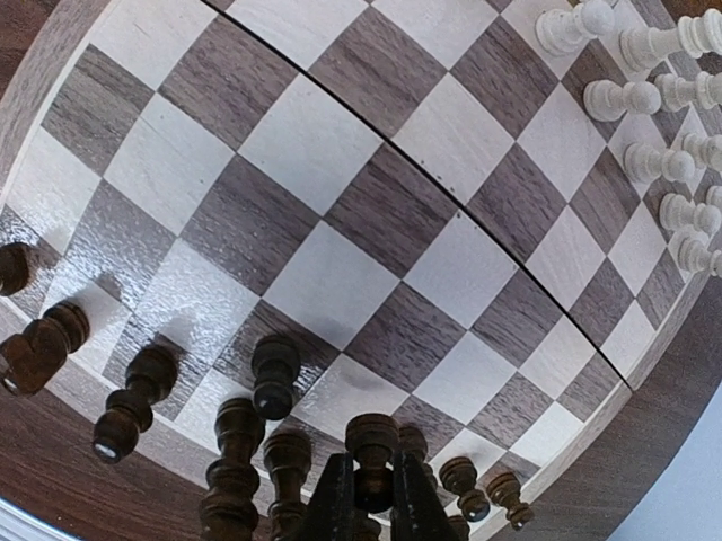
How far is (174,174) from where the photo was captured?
9.6cm

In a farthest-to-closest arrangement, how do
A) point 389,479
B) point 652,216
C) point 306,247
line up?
1. point 652,216
2. point 306,247
3. point 389,479

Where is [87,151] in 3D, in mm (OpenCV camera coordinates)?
(-82, -34, 89)

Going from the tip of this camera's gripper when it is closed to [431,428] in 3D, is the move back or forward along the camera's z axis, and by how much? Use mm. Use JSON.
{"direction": "forward", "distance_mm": 43}

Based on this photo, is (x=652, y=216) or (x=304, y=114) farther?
(x=652, y=216)

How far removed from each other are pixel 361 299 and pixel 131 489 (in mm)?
163

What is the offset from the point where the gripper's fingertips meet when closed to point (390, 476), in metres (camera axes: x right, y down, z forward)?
(0.004, -0.003, -0.008)

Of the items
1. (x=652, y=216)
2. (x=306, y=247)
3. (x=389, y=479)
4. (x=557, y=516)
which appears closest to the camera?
(x=389, y=479)

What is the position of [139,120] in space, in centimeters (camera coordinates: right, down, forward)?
(-6.4, -4.2, 9.0)

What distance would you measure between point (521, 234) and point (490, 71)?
2.12 inches

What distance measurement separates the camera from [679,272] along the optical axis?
0.14m

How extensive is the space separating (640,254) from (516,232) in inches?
2.68

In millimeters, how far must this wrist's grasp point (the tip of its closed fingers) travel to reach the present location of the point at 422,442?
43

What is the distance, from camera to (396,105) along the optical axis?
0.10 metres

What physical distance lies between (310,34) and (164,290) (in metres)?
0.09

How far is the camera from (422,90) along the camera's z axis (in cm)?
10.2

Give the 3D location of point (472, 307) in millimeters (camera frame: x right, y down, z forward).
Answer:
(35, 13, 123)

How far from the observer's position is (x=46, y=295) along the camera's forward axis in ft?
0.32

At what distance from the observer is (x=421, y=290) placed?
118mm

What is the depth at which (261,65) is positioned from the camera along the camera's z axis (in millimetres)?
93

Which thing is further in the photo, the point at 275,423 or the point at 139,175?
the point at 275,423

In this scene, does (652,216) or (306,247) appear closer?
(306,247)

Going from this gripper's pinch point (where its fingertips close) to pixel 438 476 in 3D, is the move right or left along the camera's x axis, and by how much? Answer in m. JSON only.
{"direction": "right", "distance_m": 0.028}

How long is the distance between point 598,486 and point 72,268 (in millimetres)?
334

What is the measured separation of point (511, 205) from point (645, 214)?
7.1cm

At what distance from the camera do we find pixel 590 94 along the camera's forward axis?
0.354 feet

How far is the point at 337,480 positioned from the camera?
0.08m
